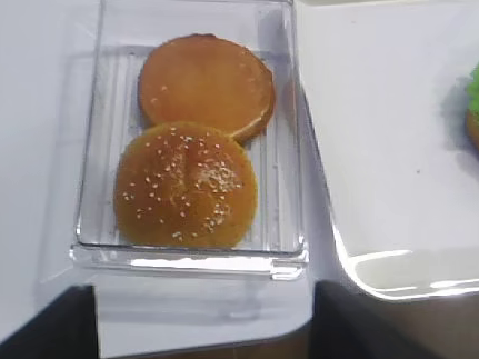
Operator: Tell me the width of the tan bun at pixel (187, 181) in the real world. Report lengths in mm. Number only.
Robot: 87
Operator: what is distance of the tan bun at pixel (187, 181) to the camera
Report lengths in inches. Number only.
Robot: 12.9
